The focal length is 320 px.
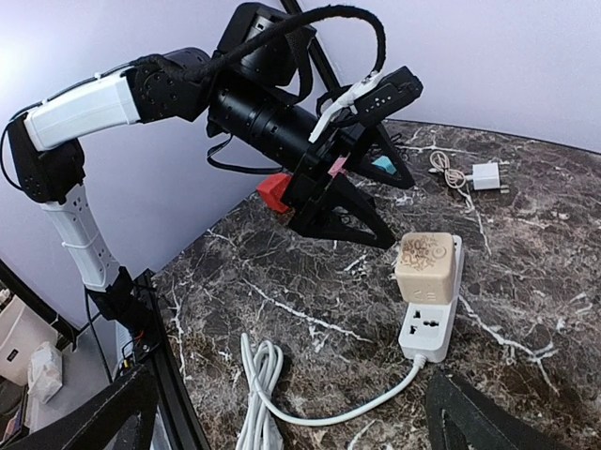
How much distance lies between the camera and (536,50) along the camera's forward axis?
1.196 feet

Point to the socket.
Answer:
(429,328)

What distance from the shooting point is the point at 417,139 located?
63.5cm

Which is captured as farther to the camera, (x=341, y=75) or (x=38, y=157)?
(x=341, y=75)

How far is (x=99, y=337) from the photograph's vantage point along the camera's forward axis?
25.53 inches

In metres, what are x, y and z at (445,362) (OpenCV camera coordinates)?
(0.161, 0.143, 0.291)

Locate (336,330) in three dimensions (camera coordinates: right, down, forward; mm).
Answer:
(57, 132, 393)

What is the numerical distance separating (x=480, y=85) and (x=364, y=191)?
1.047 ft

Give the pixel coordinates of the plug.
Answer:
[424, 267]

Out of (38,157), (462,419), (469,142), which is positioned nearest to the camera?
(462,419)

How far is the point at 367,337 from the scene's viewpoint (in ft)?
1.192

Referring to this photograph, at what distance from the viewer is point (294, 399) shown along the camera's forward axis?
0.343 metres

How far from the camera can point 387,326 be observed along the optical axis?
0.361 meters

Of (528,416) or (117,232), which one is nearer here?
(528,416)

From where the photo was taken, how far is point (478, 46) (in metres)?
0.455

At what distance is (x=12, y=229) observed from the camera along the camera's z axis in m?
0.574

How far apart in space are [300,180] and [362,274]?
235mm

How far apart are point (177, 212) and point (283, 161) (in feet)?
1.890

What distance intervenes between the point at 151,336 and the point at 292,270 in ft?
0.983
